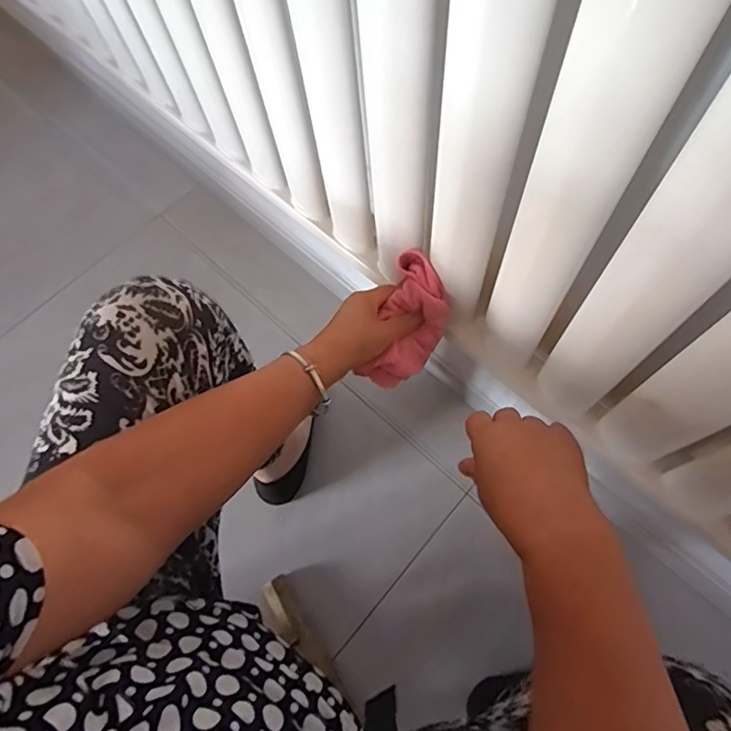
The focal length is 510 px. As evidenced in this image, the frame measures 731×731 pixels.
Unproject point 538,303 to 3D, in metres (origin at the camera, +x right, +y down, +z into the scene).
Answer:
(0.148, -0.053, 0.421)

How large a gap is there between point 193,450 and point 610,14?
35.8cm

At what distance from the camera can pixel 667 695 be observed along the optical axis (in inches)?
10.64

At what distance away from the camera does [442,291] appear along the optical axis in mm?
497

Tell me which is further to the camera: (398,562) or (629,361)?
(398,562)

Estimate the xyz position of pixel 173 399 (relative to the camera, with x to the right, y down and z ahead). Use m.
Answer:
(-0.149, 0.025, 0.419)

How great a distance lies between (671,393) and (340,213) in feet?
1.235

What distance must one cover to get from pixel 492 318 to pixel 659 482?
0.229m

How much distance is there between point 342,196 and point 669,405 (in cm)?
37.3

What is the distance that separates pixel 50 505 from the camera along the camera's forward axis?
1.063ft

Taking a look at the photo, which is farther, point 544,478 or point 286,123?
point 286,123

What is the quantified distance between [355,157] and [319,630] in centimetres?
61.9

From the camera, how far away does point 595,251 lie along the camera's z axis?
0.331m

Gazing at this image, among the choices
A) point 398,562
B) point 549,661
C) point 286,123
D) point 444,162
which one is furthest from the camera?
point 398,562

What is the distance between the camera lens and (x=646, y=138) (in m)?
0.242

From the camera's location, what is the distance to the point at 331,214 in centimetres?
57.8

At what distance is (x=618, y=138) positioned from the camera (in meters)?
0.253

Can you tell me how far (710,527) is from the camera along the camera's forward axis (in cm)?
48.4

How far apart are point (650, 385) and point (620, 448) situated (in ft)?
0.403

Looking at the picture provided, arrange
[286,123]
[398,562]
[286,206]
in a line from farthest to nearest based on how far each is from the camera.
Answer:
[398,562] > [286,206] > [286,123]

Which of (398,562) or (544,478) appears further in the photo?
(398,562)

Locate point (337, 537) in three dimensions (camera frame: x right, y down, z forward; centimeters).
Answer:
(-3.8, 25.1, 78.8)

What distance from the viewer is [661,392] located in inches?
15.34
